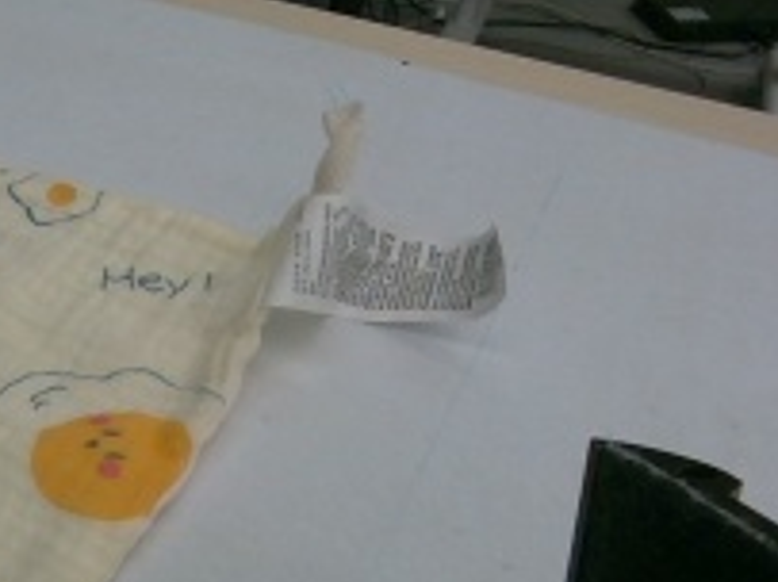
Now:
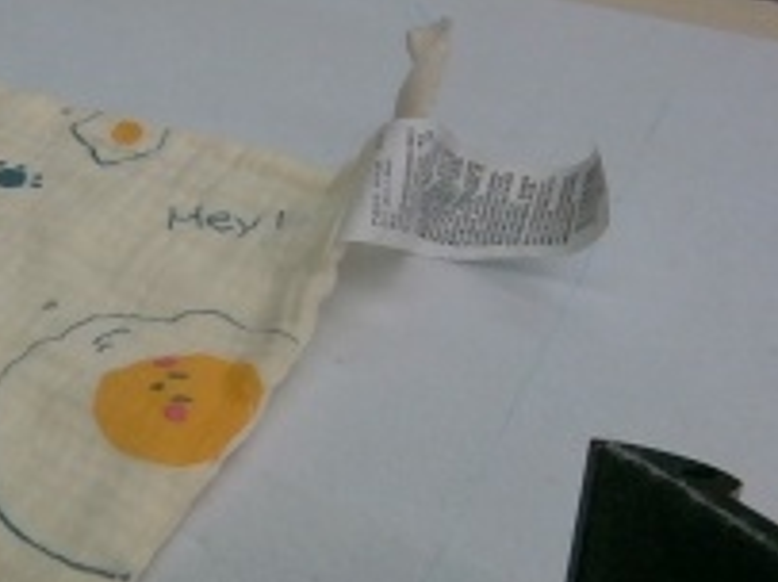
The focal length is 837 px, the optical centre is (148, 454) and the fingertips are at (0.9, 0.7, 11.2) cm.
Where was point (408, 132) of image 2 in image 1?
[325, 207]
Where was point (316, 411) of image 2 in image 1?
[242, 467]
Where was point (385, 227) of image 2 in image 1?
[305, 294]
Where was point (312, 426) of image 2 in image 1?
[239, 482]
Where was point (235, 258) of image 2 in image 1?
[166, 318]
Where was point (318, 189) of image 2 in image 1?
[244, 252]
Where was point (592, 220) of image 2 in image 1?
[491, 288]
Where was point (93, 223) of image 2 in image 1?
[30, 282]
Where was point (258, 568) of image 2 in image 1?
out of view
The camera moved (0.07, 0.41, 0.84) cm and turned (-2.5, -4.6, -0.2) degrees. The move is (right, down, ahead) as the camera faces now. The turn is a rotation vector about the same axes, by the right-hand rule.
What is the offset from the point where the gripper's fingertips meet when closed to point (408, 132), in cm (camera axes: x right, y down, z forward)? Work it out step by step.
Match in image 1: (325, 207)
Lens distortion: small
Without the rotation = (325, 207) rotated by (2.5, 4.6, 0.2) degrees = (401, 162)
Disparity in y = 162 - 132 = 30 px
Pixels from centre = 162 - 454 = -292 px
Depth = (focal length * move down - pixels from centre * move ahead) / disparity = (837 * 0.41 - (-292) * 0.84) / 30 = (343.17 - (-245.28)) / 30 = 588.45 / 30 = 19.6 cm
Right of the camera = (x - centre x) * depth / focal length = (408 - 148) * 19.6 / 837 = 6.1 cm
Down from the camera = (y - centre y) * depth / focal length = (132 - 454) * 19.6 / 837 = -7.5 cm
From the fingertips = (right, down, depth) - fingertips = (6.1, -7.5, 19.6) - (0.9, 0.7, 11.2) = (5.2, -8.2, 8.4) cm
If I closed now, would that point be between the fingertips? no
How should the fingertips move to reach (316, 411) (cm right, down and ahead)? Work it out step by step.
Match in image 1: (242, 467)
Lens distortion: small
Without the rotation = (242, 467) rotated by (2.5, 4.6, 0.2) degrees = (311, 431)
Disparity in y = 431 - 411 = 20 px
Pixels from centre = 431 - 454 = -23 px
Depth = (focal length * move down - pixels from centre * move ahead) / disparity = (837 * 0.41 - (-23) * 0.84) / 20 = (343.17 - (-19.32)) / 20 = 362.49 / 20 = 18.1 cm
Right of the camera = (x - centre x) * depth / focal length = (316 - 148) * 18.1 / 837 = 3.6 cm
Down from the camera = (y - centre y) * depth / focal length = (411 - 454) * 18.1 / 837 = -0.9 cm
From the fingertips = (right, down, depth) - fingertips = (3.6, -0.9, 18.1) - (0.9, 0.7, 11.2) = (2.7, -1.6, 6.9) cm
If I closed now, would that point be between the fingertips? no
